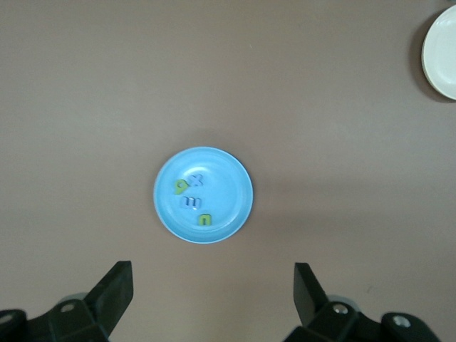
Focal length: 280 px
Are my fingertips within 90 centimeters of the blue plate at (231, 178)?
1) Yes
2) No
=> 1
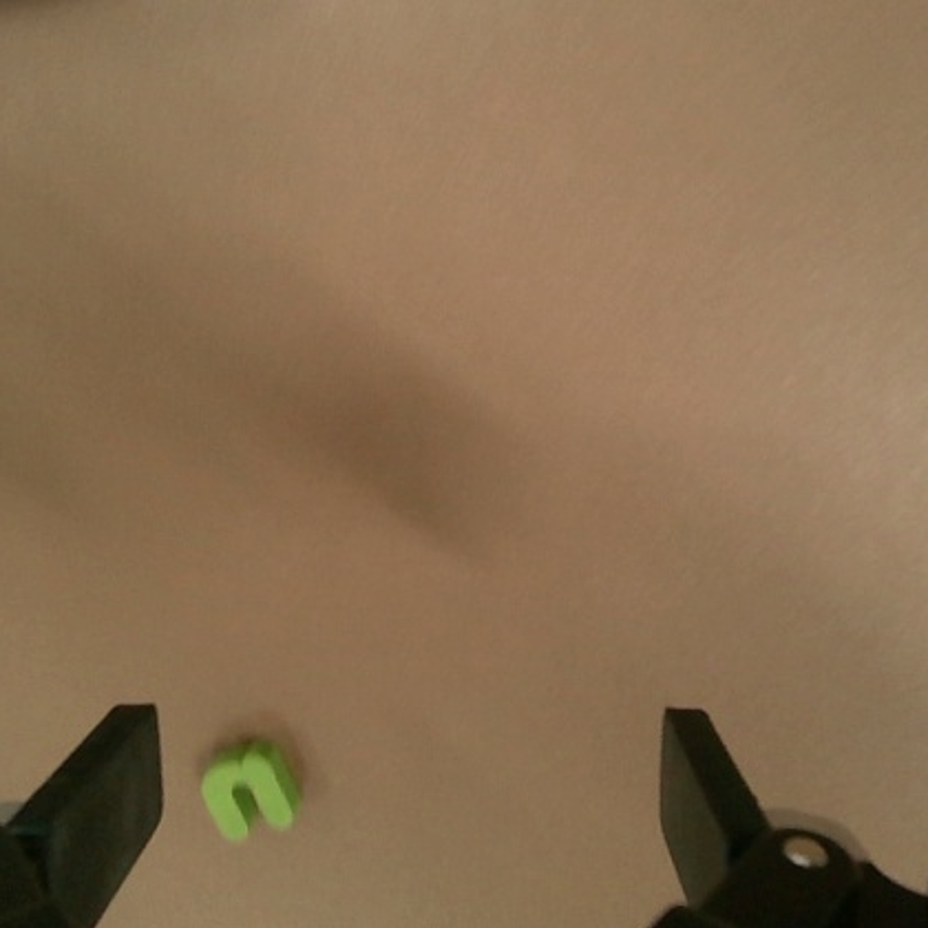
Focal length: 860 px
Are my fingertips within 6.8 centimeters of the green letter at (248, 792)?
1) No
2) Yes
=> 1
